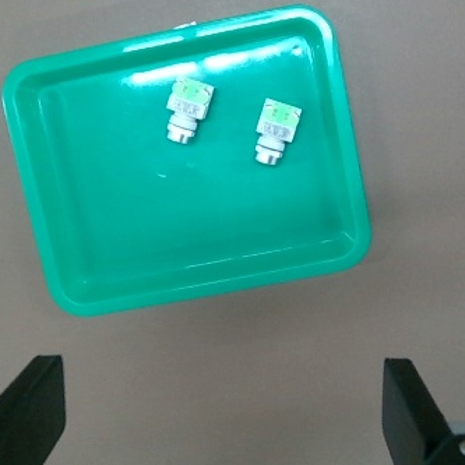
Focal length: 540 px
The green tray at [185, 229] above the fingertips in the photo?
Yes.
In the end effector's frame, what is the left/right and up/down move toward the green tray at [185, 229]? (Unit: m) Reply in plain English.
The sideways and vertical offset from the gripper's axis to the green tray at [185, 229] is 0.069 m left and 0.041 m down.
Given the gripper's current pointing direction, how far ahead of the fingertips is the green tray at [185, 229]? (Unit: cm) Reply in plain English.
Measured along the approach axis, the fingertips are short of the green tray at [185, 229] by 40.4 cm.
